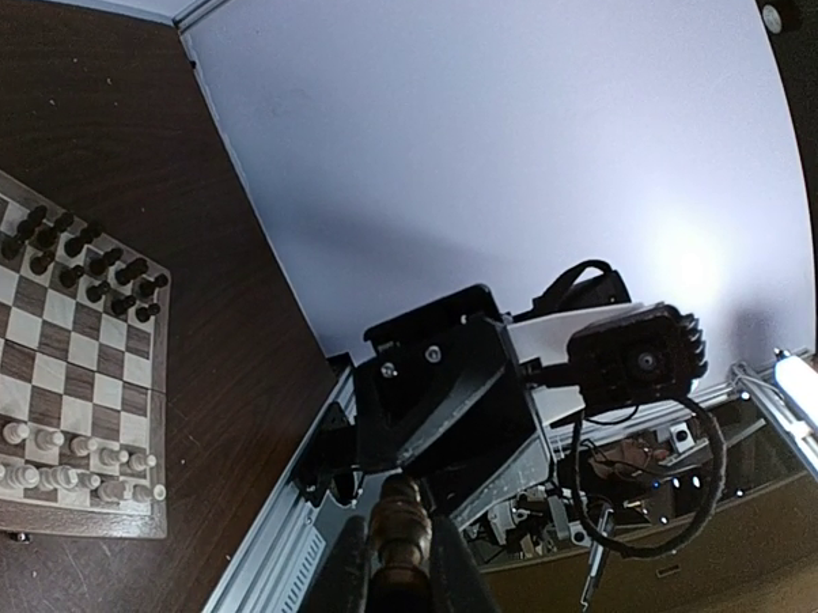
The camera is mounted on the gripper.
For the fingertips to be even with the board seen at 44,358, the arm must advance 18 centimetres.
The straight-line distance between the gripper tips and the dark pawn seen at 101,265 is 40 centimetres.
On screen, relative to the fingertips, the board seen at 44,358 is higher.
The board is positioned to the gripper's left.
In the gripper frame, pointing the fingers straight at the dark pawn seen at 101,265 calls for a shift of 28 centimetres left and 4 centimetres down.
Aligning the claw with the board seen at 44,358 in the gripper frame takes 29 centimetres left and 8 centimetres down.
